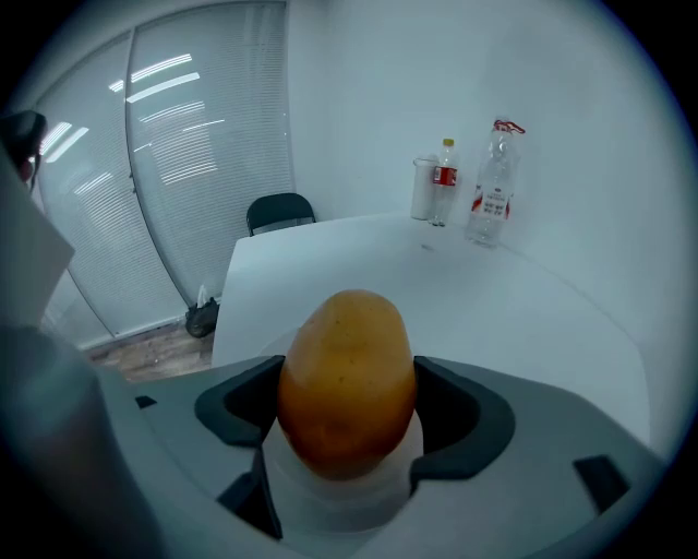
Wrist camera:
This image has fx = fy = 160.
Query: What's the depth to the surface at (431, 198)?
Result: The surface at (431, 198) appears at a camera distance of 17.3 in.
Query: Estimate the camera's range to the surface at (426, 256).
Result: The camera is separated from the surface at (426, 256) by 11.7 in.
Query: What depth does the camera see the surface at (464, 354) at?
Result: The camera is separated from the surface at (464, 354) by 5.3 in.
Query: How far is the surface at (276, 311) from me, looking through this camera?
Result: The distance between the lens and the surface at (276, 311) is 7.3 in.
